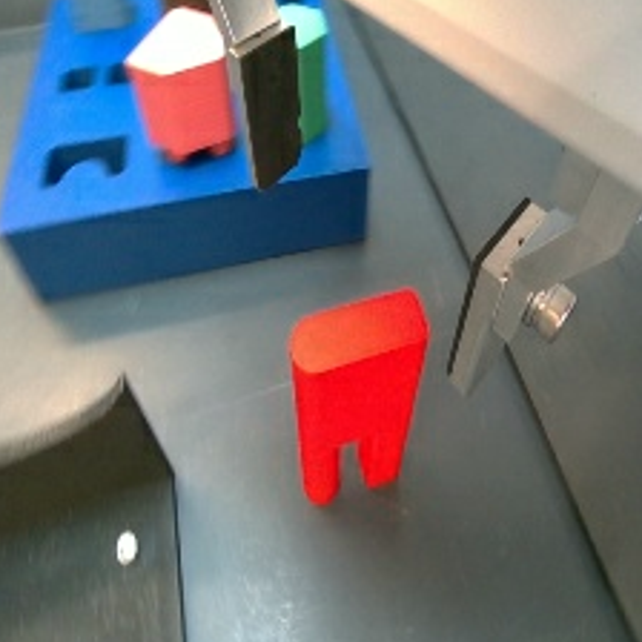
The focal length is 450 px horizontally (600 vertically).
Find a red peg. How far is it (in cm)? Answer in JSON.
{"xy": [356, 368], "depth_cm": 16.5}
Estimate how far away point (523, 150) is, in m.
0.297
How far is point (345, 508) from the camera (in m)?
0.241
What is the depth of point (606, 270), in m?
0.245
